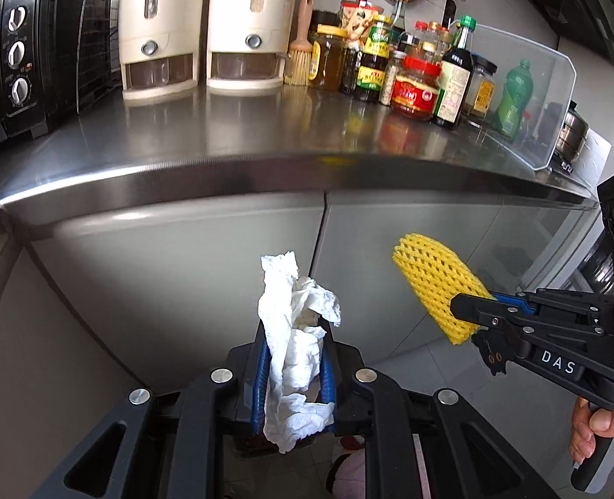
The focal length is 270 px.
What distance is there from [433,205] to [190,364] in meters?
0.533

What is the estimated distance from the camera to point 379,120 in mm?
353

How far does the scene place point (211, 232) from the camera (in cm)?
27.7

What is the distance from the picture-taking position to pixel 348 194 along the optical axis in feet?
0.992

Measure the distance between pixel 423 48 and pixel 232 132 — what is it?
1.752ft

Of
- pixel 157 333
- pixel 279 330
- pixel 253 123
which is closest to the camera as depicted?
pixel 279 330

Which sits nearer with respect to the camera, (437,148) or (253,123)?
(253,123)

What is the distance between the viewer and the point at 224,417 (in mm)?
61

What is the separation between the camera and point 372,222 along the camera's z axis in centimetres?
34.1

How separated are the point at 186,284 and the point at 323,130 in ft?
0.822

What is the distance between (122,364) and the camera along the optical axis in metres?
0.420

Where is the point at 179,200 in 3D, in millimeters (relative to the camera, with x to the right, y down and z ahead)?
(-106, -42, 207)

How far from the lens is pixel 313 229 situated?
1.048 ft

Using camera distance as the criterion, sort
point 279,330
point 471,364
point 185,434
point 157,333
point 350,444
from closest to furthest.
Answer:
point 185,434
point 279,330
point 157,333
point 350,444
point 471,364

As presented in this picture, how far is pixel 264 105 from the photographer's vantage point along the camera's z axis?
32.7 cm

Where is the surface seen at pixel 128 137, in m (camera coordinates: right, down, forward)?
(-0.181, -0.117, 0.216)

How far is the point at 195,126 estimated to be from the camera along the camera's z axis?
0.244 m

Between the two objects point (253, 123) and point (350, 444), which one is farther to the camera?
point (350, 444)

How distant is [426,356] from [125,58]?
126.6 cm

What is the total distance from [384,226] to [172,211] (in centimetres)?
26.2

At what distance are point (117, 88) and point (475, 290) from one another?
2.497 ft

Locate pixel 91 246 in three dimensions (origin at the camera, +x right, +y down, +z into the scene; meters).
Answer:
(-0.238, -0.005, 0.230)

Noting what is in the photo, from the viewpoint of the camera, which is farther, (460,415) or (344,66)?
(344,66)
